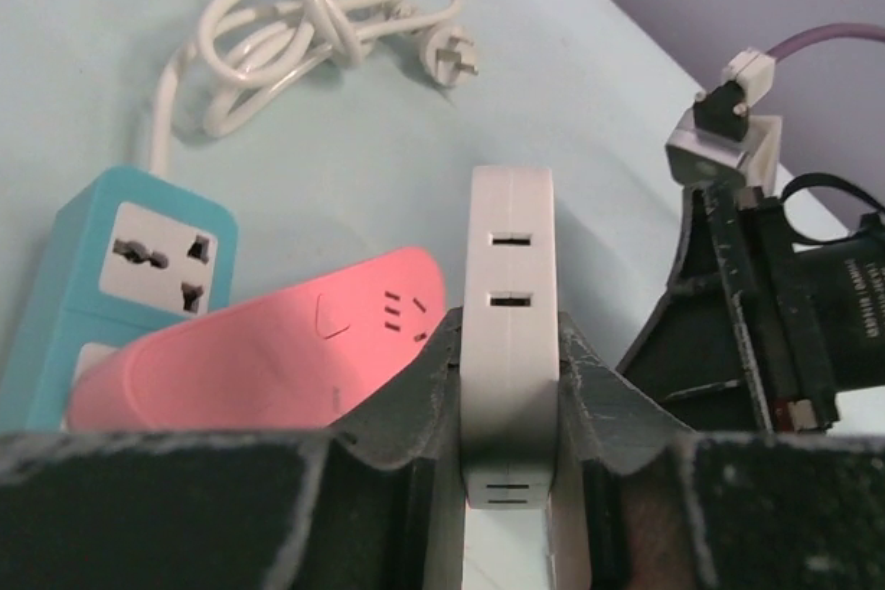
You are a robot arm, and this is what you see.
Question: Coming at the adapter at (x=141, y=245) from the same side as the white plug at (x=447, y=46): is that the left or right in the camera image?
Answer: right

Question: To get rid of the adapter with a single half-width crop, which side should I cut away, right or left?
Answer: left

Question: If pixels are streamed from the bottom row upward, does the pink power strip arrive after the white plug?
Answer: no

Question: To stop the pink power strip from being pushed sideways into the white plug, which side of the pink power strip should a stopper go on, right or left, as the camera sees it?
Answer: right

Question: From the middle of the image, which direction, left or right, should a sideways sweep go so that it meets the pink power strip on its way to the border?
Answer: left

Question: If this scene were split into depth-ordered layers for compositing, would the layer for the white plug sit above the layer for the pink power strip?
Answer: no

